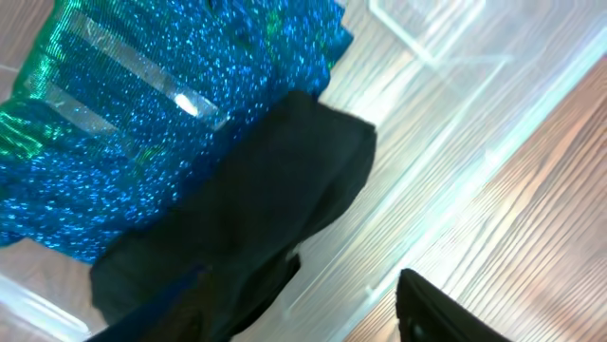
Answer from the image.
- Where in the image do you see the black cloth, and how far from the camera (in cm)? (Use "not visible" if it's out of view.)
= (257, 203), 17.4 centimetres
- Still short of the blue-green cloth at (134, 124) after the jaws advance 20 centimetres straight ahead? (Use "not visible" if it's out of view.)
= no
